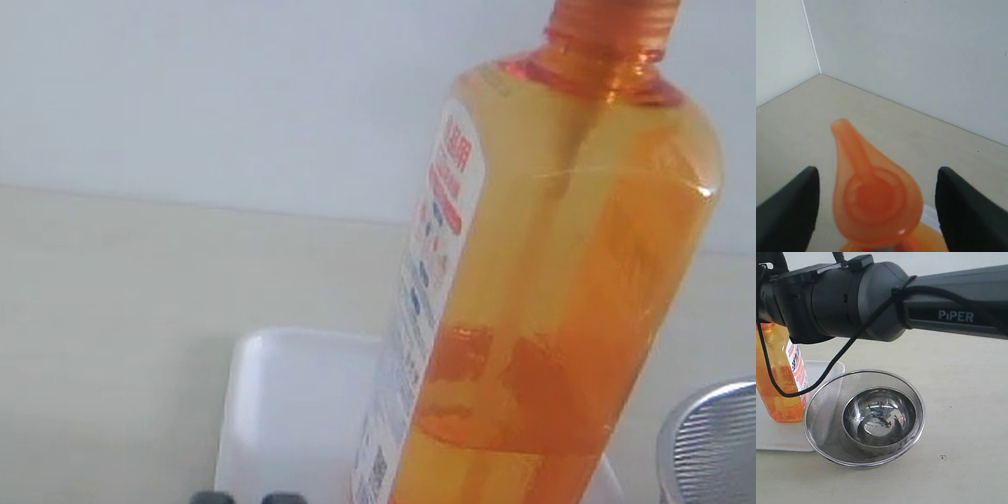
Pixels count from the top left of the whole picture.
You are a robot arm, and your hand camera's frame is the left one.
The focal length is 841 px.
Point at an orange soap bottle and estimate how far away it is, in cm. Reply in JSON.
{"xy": [537, 328], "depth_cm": 25.8}
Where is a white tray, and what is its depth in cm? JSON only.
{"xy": [289, 379], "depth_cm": 46.1}
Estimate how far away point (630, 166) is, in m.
0.229
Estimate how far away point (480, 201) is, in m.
0.240
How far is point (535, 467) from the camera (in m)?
0.290
